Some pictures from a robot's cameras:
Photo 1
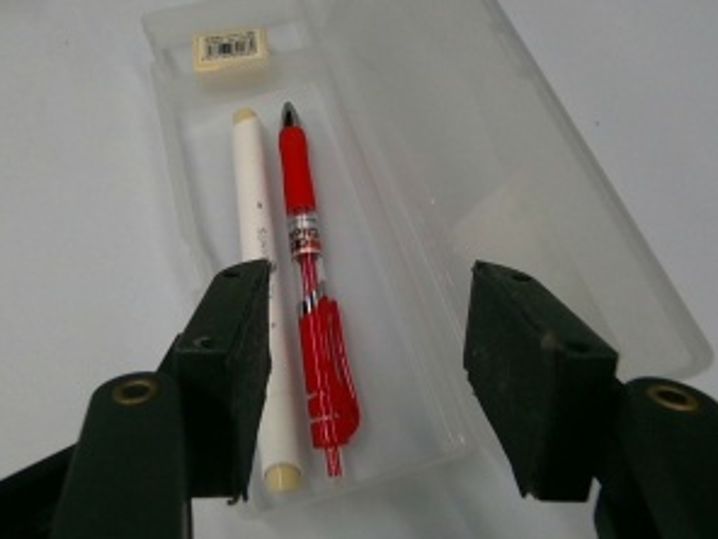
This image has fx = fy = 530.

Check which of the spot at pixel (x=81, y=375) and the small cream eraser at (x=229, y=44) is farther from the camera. The small cream eraser at (x=229, y=44)
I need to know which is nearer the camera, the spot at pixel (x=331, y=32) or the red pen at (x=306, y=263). The red pen at (x=306, y=263)
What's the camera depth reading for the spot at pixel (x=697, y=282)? 20.4 cm
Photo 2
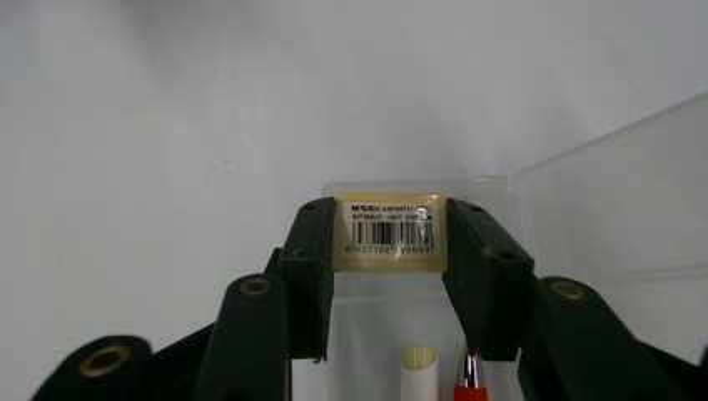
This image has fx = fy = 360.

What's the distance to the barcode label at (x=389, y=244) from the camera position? 8.6 cm
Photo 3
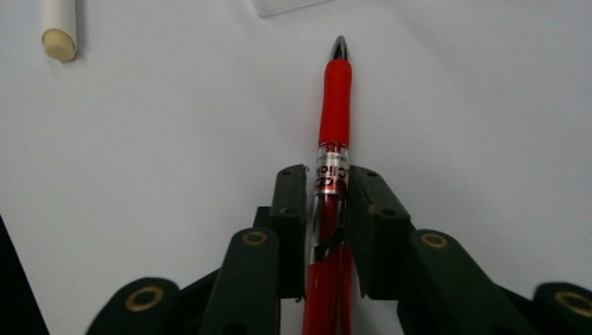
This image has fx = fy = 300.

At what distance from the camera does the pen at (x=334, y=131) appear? 10.0 cm
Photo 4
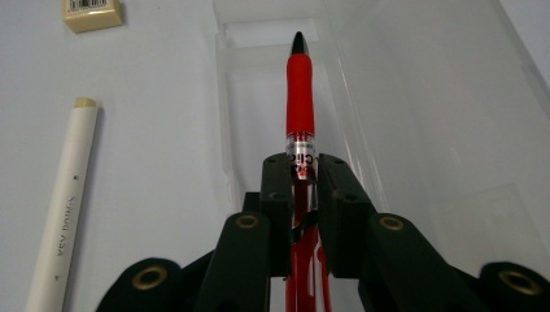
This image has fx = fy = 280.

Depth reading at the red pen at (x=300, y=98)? 10.7 cm
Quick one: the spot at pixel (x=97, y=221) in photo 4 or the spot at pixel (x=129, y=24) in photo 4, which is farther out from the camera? The spot at pixel (x=129, y=24) in photo 4
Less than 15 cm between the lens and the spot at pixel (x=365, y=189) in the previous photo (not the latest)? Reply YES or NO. YES
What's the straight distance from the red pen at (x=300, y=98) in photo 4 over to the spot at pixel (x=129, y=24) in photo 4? 15.7 cm
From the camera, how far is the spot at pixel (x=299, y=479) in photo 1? 16.4 cm
